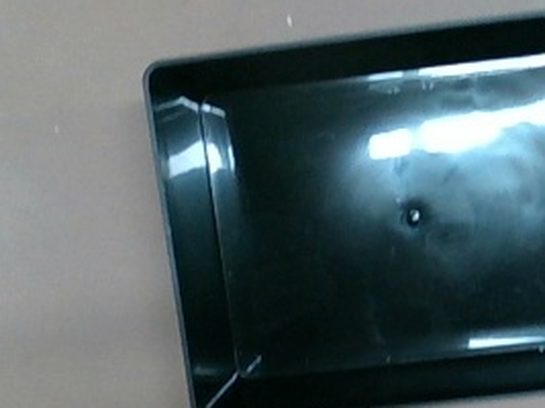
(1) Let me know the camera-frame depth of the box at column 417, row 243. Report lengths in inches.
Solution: Approximately 23.4 inches
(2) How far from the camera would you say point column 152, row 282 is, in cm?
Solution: Approximately 63.4 centimeters
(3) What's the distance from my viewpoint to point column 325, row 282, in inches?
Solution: Approximately 24.0 inches
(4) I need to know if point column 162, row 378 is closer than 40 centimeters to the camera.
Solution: No
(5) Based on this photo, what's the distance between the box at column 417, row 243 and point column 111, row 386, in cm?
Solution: Approximately 26.9 centimeters
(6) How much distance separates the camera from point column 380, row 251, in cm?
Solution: Approximately 60.0 centimeters
